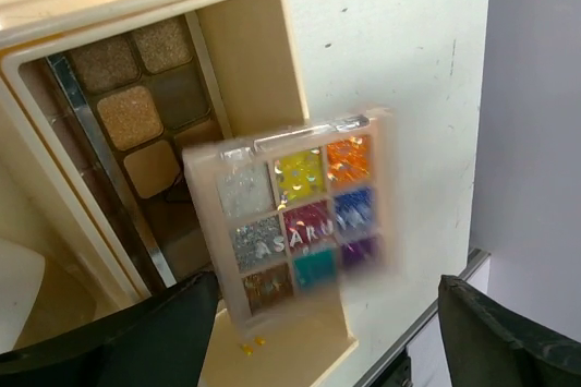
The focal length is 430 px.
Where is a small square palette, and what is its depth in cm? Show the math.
Position in the image: (289, 202)
Opposite edges: (283, 132), (316, 287)
Apparent size = sqrt((316 - 283)**2 + (287 - 132)**2) = 158 px
True size ~ 6.0 cm
Depth = focal length * true size / apparent size = 430 * 6.0 / 158 = 16.3 cm
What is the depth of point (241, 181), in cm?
13.9
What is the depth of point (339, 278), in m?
0.170
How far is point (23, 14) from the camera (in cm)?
12.8
